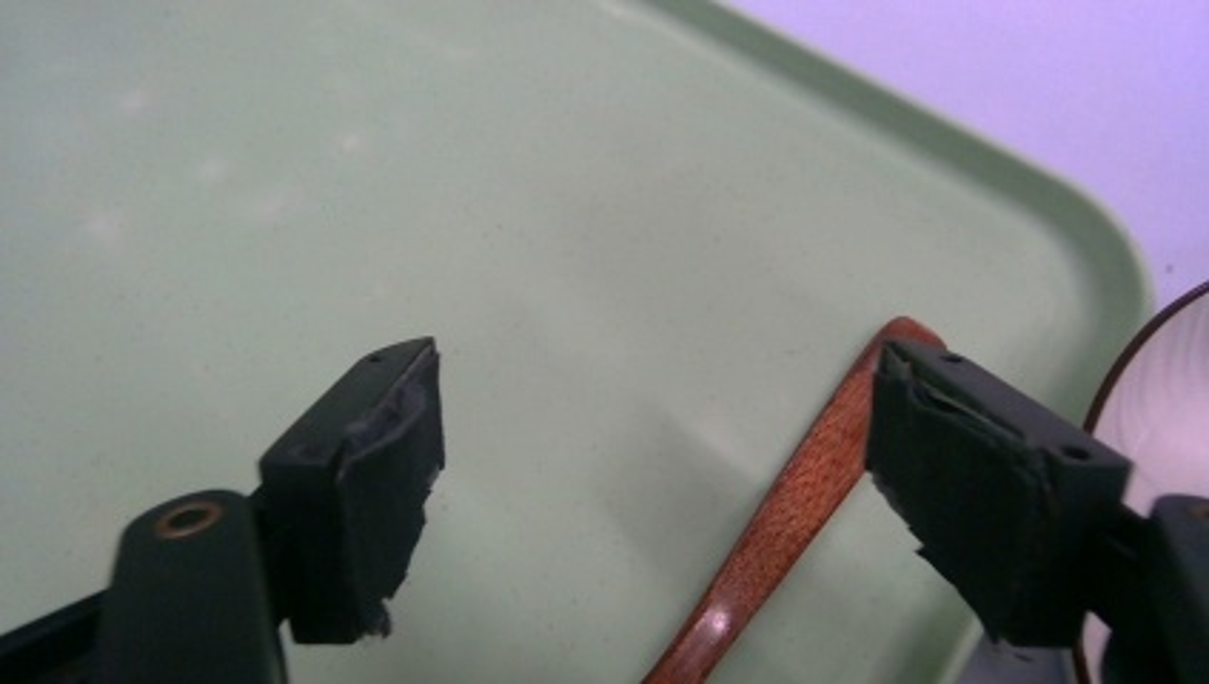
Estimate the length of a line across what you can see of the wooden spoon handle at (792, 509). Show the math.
Physical size ≈ 1.3 cm
Edges: (767, 492), (819, 527)
Size in pixels = sqrt((819 - 767)^2 + (527 - 492)^2) = 63 px
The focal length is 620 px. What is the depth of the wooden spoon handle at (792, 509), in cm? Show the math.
Depth = focal length * physical size / size in pixels = 620 * 1.3 / 63 = 12.8 cm
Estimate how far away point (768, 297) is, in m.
0.162
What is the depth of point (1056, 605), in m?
0.068
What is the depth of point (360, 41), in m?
0.211
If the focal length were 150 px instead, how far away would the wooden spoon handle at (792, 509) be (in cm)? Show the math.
Depth = focal length * physical size / size in pixels = 150 * 1.3 / 63 = 3.1 cm
